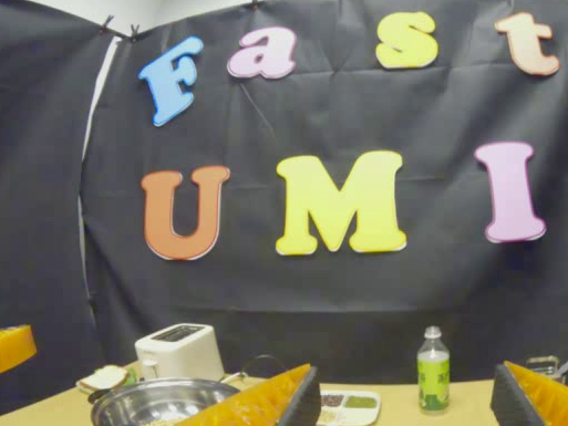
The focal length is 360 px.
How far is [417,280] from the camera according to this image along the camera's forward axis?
851 mm

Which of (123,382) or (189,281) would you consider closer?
(123,382)

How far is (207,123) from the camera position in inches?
41.27

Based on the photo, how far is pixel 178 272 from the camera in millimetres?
1040

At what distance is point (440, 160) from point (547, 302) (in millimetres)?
533

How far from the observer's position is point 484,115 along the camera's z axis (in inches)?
32.65

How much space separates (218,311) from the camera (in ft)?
3.299

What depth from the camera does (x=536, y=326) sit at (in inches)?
28.41

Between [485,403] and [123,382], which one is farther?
[123,382]

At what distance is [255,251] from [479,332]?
0.662 meters

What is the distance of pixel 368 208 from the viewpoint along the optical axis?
92.2 centimetres

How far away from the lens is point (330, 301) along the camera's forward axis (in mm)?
921

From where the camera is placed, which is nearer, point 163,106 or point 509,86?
point 509,86

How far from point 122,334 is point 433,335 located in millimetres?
966

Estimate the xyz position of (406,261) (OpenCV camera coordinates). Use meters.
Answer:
(0.312, 0.143, 0.867)

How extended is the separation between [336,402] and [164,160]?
0.886 meters

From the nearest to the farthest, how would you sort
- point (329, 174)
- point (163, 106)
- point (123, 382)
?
point (123, 382), point (329, 174), point (163, 106)

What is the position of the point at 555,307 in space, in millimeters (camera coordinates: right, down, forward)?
(700, 287, 709)

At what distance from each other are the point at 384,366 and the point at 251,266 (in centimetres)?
48.1

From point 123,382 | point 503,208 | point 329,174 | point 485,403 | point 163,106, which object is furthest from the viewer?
point 163,106

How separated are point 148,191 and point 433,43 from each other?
99.4 cm

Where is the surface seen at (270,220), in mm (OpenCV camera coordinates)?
(-38, 24, 989)

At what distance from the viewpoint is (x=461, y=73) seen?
86.4 centimetres
